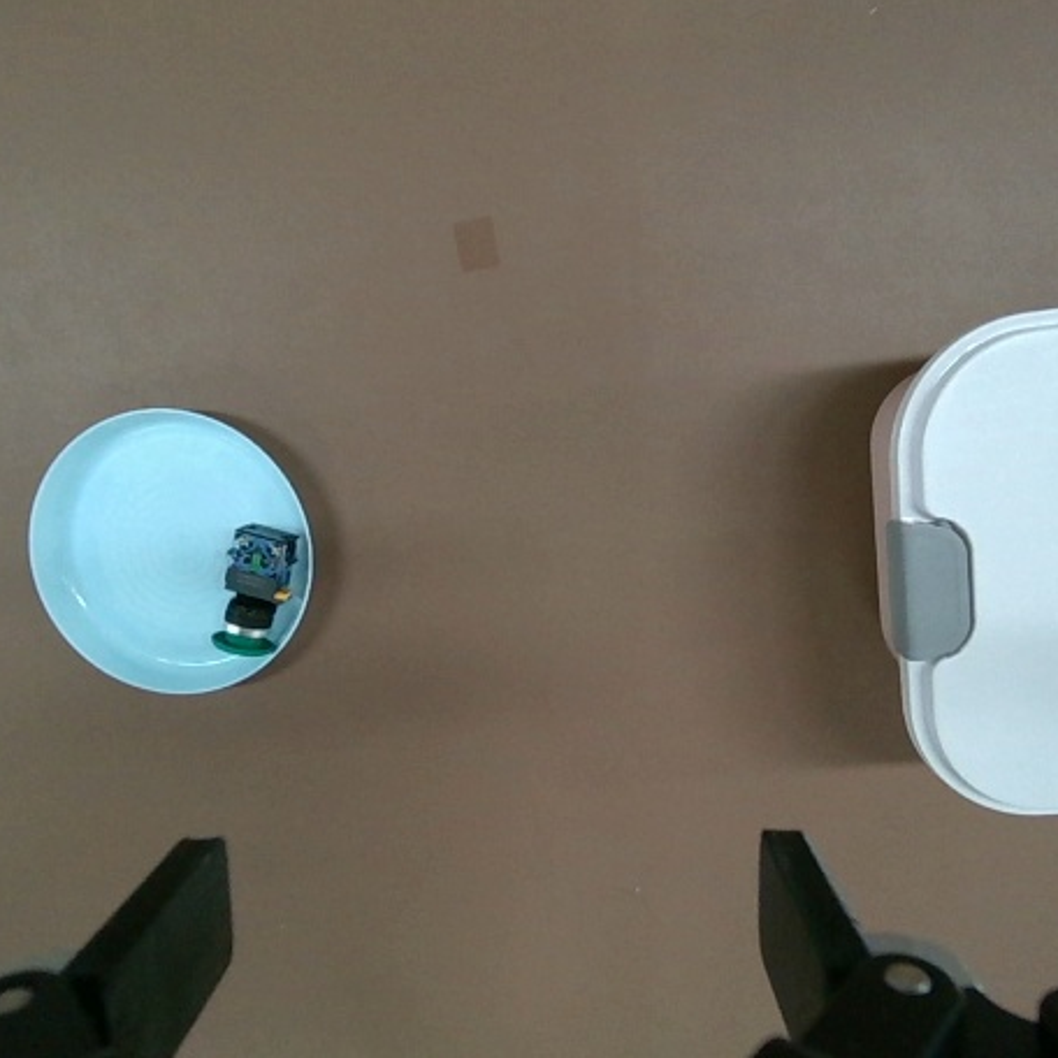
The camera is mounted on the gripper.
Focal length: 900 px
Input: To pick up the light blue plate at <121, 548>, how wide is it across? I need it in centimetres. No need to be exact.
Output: 19 centimeters
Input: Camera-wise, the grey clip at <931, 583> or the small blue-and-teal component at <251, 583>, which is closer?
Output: the grey clip
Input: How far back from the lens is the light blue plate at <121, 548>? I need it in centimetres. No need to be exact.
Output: 59 centimeters
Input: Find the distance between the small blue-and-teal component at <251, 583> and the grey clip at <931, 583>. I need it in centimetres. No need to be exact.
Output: 39 centimeters
